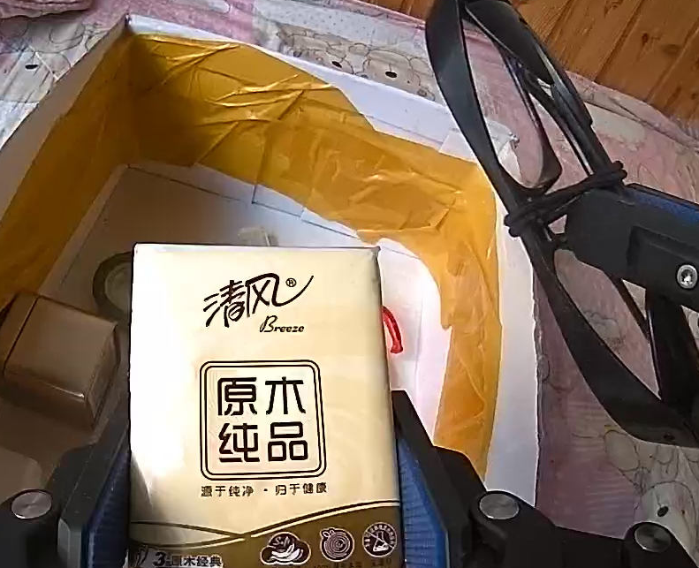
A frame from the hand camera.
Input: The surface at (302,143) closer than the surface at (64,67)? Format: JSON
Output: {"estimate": true}
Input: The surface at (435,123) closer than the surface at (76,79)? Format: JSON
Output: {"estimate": false}
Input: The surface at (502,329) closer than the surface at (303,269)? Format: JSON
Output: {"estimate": false}
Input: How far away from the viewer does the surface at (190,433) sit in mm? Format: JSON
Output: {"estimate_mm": 93}
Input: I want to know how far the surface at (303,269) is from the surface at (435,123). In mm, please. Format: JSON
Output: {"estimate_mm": 202}
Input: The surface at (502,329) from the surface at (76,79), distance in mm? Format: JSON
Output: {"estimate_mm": 228}
